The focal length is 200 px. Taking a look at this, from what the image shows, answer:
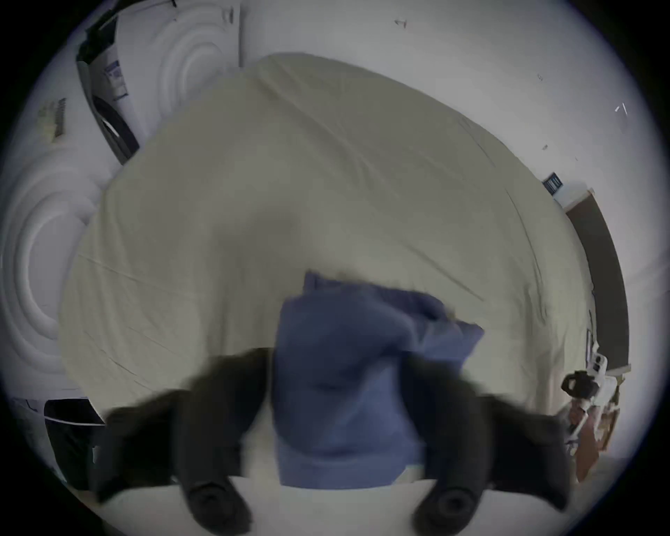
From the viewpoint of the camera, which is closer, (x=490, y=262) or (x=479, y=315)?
(x=479, y=315)

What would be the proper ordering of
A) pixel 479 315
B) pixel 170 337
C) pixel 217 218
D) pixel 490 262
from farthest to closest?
pixel 490 262 > pixel 479 315 > pixel 217 218 > pixel 170 337

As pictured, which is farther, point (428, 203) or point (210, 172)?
point (428, 203)

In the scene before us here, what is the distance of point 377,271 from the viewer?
0.203m

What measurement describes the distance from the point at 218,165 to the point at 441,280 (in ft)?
1.033

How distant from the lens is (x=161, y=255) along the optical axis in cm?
15.5

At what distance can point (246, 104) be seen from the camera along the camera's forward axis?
10.09 inches

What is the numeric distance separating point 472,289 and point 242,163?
344mm

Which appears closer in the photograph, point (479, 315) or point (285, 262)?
point (285, 262)

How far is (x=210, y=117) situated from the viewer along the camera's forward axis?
0.232 metres

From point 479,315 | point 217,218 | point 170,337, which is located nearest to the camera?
point 170,337

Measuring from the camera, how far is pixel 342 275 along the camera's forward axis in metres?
0.193

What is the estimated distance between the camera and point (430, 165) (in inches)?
11.53

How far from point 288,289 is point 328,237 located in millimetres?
68

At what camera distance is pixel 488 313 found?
22.0 cm

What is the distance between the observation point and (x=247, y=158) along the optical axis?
0.704 feet

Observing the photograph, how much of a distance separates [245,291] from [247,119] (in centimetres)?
28.0

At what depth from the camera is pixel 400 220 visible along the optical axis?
23.1cm

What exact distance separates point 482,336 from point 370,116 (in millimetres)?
424

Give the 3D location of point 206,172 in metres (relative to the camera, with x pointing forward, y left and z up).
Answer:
(0.196, 0.162, 0.121)

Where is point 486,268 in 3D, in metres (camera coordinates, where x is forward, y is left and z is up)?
(0.245, -0.230, 0.000)

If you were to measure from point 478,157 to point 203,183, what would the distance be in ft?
2.029

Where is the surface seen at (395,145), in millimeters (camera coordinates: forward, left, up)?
(288, -103, 212)
